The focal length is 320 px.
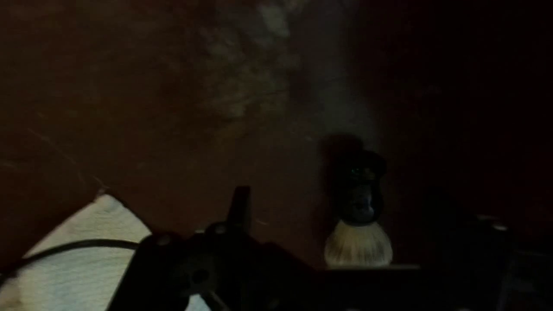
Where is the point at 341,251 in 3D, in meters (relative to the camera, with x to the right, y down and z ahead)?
(0.054, 0.079, 0.268)

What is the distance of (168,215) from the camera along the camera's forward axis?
241mm

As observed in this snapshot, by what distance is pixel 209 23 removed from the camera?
19.0 cm

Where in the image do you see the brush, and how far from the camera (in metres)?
[359,211], 0.251 metres

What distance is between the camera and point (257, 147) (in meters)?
0.233

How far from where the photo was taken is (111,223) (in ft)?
0.743

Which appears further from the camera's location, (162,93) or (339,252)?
(339,252)

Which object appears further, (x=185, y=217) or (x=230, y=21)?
(x=185, y=217)

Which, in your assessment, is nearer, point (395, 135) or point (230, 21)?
point (230, 21)

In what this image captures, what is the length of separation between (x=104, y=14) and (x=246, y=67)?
84 mm

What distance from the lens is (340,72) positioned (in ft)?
0.726

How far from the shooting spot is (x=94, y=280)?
224mm

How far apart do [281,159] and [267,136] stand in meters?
0.023

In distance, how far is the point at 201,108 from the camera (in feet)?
0.692

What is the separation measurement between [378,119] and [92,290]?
0.795 ft

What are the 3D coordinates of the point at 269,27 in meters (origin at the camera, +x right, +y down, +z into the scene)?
(-0.006, -0.081, 0.198)

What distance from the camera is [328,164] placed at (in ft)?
0.829

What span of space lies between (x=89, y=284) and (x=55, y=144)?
10.0cm
